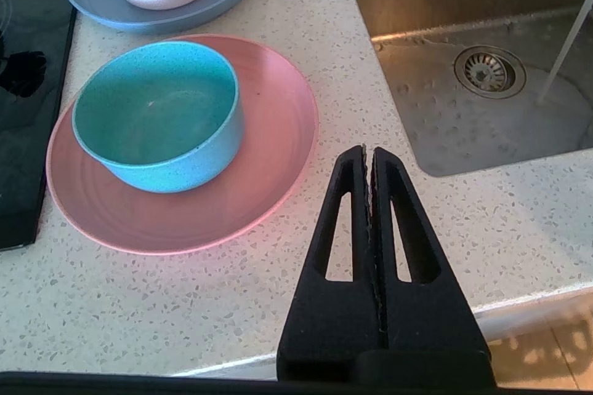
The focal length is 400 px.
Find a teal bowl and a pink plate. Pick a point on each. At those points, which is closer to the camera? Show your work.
Teal bowl: at (158, 119), depth: about 32.8 cm
Pink plate: at (139, 221), depth: about 29.3 cm
Comparison: 29.3 < 32.8
Closer: pink plate
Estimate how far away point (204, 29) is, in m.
0.397
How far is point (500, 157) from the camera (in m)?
0.597
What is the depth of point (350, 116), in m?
0.342
